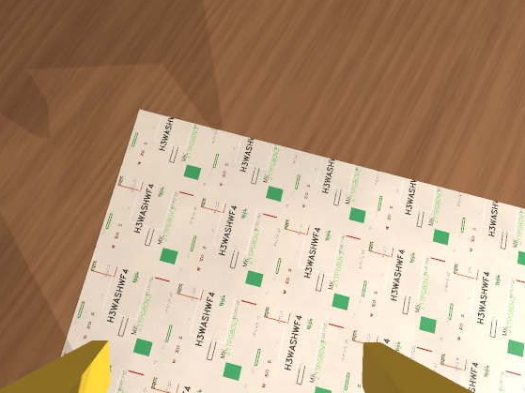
How far apart are the fingertips and the sheet of paper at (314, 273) (mm)?
about 119 mm

How far apart are the fingertips and the spot at (267, 127) (mm)?
about 160 mm

How far apart are the fingertips and the spot at (430, 48) (mm)?
about 251 mm

